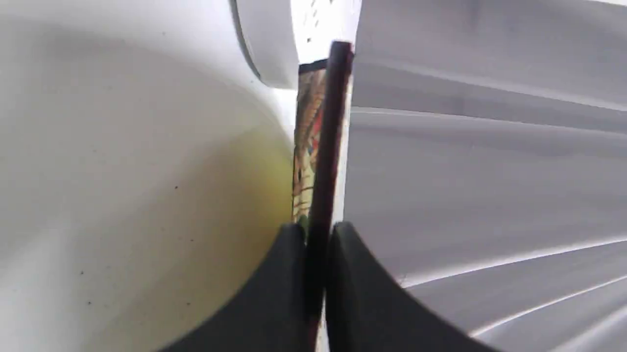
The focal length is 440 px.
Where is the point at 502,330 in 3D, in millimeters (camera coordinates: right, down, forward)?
(571, 531, 1310)

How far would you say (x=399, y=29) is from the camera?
3.670 feet

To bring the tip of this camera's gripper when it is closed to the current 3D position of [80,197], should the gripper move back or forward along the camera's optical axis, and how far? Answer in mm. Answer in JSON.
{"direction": "forward", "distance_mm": 21}

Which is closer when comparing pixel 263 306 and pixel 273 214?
pixel 263 306

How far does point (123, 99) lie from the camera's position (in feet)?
0.509

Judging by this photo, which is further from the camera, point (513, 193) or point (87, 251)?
point (513, 193)

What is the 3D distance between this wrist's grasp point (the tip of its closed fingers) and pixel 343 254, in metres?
0.027

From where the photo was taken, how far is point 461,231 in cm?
122.9

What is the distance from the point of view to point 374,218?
4.152ft

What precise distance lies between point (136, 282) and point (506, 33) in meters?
1.089

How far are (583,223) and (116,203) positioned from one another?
4.196ft

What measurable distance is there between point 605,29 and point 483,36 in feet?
0.848

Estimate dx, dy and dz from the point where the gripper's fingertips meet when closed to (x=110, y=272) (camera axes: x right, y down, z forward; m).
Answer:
(-0.073, 0.015, 0.039)

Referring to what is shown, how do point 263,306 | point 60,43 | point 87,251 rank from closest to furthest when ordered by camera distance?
point 263,306, point 60,43, point 87,251

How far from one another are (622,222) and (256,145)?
1.218 m

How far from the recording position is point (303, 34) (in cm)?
22.7

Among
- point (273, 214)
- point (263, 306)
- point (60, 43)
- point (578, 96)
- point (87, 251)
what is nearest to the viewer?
point (263, 306)

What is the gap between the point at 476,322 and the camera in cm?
131.9

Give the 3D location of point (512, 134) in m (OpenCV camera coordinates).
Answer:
(0.513, -0.040, 1.120)

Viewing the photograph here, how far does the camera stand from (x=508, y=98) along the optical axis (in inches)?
42.81

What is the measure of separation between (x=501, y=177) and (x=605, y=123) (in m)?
0.263

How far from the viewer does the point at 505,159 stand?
114.3 cm

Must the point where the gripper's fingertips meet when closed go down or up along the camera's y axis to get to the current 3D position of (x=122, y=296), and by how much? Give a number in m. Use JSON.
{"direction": "down", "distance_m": 0.026}

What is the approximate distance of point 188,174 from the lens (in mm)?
200

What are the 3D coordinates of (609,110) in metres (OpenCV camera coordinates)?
(0.705, -0.093, 1.042)

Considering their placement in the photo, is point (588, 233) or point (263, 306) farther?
point (588, 233)

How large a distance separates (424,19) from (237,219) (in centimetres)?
98.0
